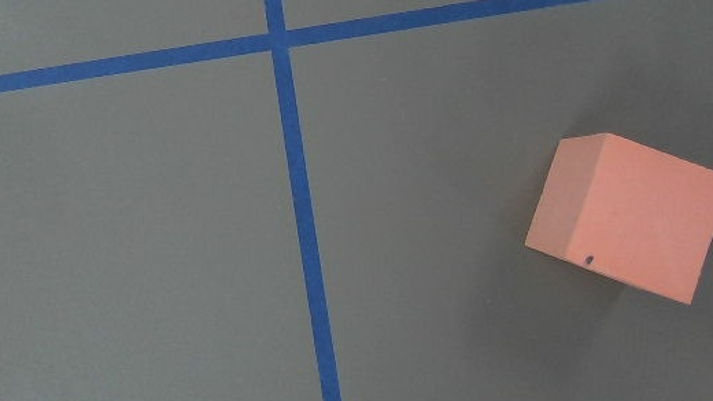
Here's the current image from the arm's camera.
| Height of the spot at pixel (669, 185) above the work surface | 6 centimeters. |
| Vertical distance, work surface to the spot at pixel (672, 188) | 6 centimeters. |
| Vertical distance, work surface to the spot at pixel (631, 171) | 6 centimeters. |
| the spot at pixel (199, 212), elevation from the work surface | 0 centimeters. |
